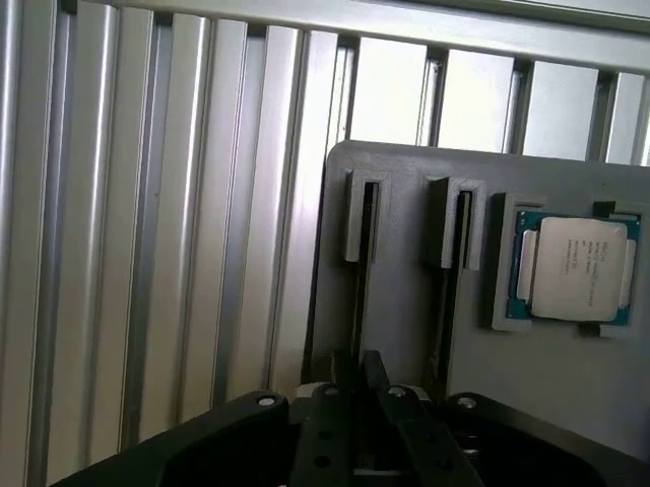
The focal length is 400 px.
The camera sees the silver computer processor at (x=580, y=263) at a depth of 16 cm.
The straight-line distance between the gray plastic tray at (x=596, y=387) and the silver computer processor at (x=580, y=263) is 6 cm.
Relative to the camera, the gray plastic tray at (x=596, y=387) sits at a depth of 18 cm.
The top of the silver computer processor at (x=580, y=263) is 2 cm above the table.
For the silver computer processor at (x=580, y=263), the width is 4 cm.
